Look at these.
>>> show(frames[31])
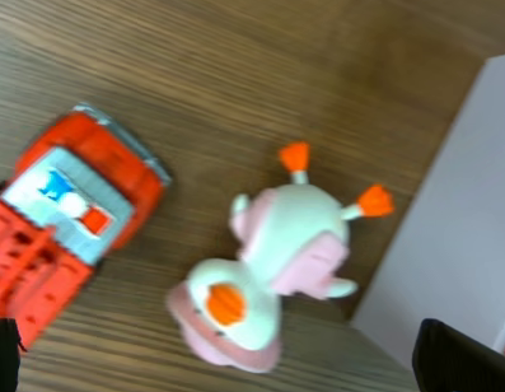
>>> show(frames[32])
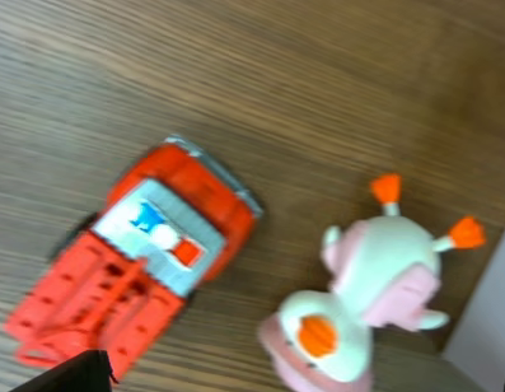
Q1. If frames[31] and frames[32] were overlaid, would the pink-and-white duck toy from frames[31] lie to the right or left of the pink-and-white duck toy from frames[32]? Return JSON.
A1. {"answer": "left"}

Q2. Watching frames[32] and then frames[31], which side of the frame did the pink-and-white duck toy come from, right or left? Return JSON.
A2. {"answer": "right"}

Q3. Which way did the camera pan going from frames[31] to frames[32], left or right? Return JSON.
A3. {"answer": "left"}

